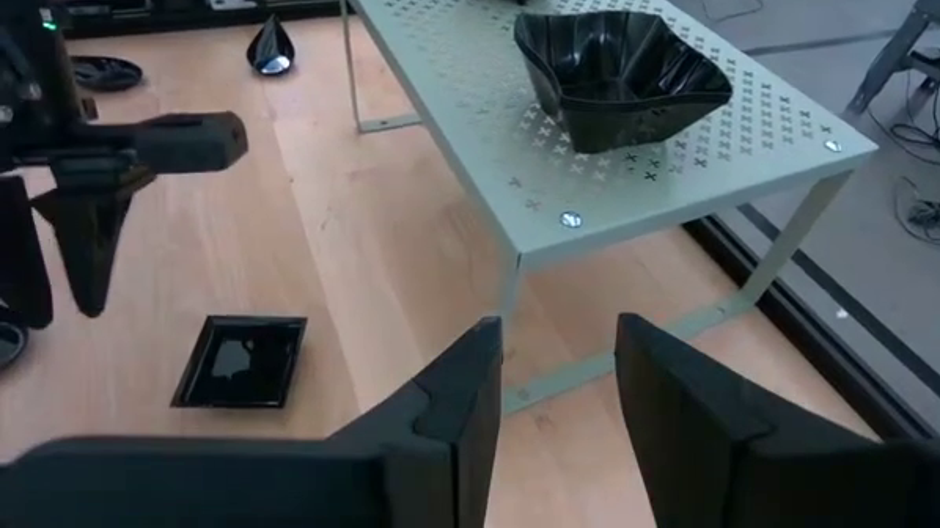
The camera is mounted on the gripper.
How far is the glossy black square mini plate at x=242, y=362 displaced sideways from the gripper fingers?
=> left: 17.4 cm
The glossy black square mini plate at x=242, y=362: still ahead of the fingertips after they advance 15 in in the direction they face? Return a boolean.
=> false
